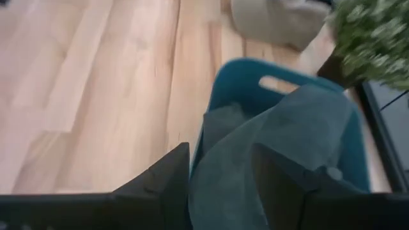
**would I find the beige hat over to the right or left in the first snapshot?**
right

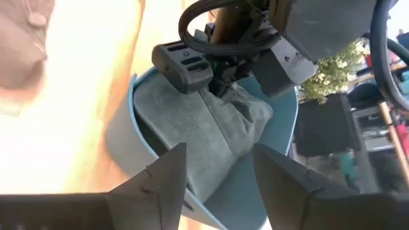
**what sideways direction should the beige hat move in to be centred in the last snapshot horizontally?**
right

